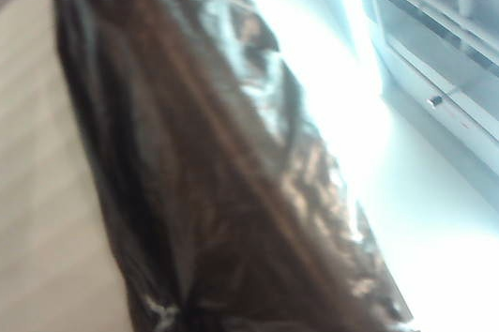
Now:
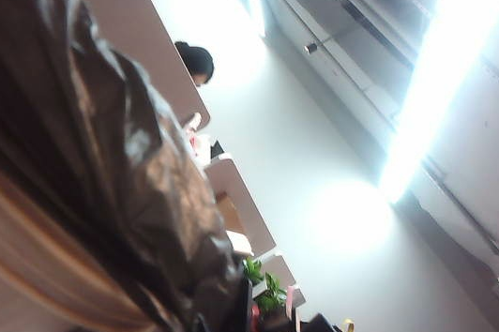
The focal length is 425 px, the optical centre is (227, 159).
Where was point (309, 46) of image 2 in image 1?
[434, 99]
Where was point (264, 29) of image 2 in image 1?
[382, 88]
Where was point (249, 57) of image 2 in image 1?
[366, 115]
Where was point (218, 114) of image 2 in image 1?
hidden
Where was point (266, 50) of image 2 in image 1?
[386, 108]
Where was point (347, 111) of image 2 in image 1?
[484, 166]
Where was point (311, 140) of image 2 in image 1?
[443, 199]
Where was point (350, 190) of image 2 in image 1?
[496, 257]
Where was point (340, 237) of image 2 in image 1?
[488, 312]
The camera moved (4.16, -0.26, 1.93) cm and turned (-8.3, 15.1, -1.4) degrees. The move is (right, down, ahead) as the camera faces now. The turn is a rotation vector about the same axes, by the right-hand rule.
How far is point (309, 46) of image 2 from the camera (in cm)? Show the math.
Match in image 1: (434, 99)
Lens distortion: small
Corrected for the turn = (434, 99) rotated by (8.3, -15.1, 1.4) degrees = (314, 46)
Shift in x = 314 − 309 = 5 px, too small to triangulate
Depth by eye ≈ 501.1 cm
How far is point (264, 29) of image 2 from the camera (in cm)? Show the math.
Match in image 1: (382, 88)
Lens distortion: small
Corrected for the turn = (382, 88) rotated by (8.3, -15.1, 1.4) degrees = (269, 31)
Shift in x = 269 − 264 = 5 px, too small to triangulate
Depth by eye ≈ 620.0 cm
